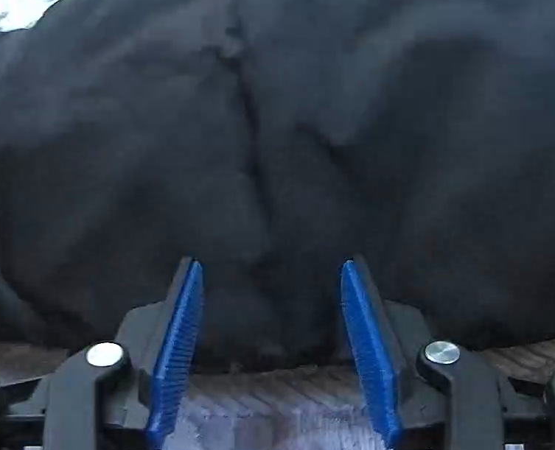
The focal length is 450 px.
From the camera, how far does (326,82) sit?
0.479 feet

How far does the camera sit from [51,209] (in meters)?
0.17

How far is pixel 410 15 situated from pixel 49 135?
15.6 cm

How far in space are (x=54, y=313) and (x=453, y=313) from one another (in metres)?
0.15

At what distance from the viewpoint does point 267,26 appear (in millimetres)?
160

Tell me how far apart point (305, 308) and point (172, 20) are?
0.440 ft

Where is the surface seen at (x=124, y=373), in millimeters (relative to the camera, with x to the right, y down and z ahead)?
(-28, 28, 77)

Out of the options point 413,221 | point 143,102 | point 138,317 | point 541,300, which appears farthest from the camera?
point 143,102

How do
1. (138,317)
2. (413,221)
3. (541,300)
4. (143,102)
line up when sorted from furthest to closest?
(143,102) > (413,221) > (541,300) > (138,317)

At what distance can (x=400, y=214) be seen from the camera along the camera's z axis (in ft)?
0.45

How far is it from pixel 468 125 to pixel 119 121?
130 millimetres

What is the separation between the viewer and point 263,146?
0.492 ft

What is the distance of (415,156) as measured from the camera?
13.7 cm

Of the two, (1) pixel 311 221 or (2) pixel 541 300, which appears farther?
(1) pixel 311 221

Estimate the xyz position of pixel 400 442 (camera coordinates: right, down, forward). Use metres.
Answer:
(0.020, 0.038, 0.069)

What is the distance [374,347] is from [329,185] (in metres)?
0.07

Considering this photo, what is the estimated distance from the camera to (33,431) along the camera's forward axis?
0.07 meters

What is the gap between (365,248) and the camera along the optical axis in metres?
0.14

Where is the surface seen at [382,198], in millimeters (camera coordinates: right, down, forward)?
(33, -8, 139)

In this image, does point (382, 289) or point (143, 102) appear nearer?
point (382, 289)

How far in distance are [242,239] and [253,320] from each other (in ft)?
0.09

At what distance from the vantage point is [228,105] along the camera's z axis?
0.518ft

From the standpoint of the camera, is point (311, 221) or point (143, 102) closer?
point (311, 221)
